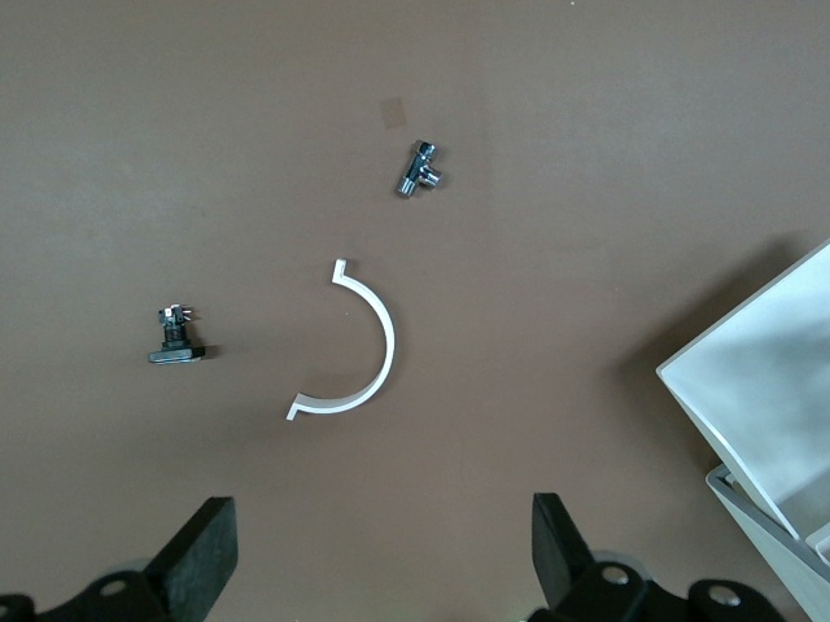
I need to move sideways to line up with the white curved plastic strip, and the move is twelve centimetres left.
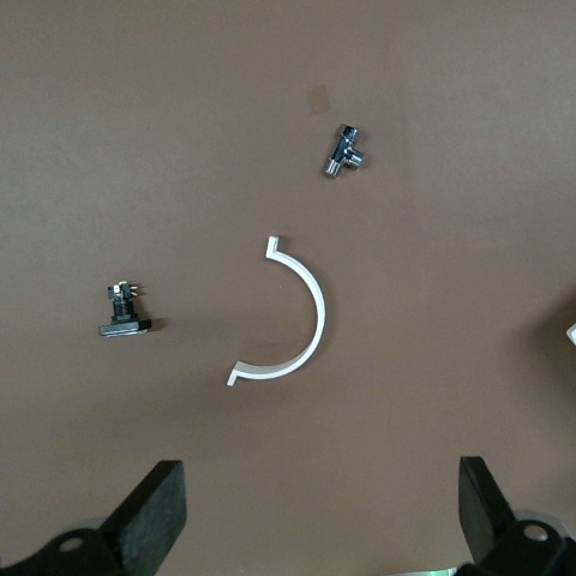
I need to move sideways to line up with the white curved plastic strip at (243, 371), and the move is thirteen centimetres left.
